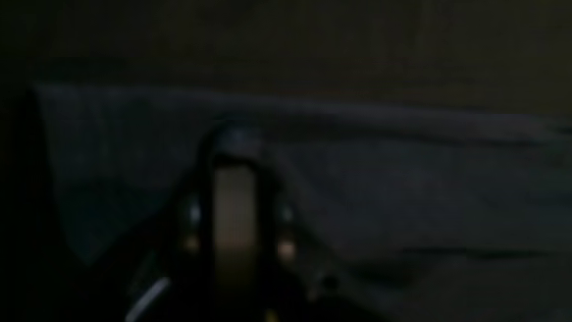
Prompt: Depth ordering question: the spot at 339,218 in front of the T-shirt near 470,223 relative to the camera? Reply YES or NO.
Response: YES

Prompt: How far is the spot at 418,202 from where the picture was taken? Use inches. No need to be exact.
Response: 10 inches

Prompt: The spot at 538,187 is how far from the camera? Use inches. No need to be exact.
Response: 12 inches

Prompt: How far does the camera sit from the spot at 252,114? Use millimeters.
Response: 210 millimeters

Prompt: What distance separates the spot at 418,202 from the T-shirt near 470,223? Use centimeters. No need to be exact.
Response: 3 centimeters

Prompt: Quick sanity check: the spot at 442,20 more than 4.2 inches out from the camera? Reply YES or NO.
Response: YES

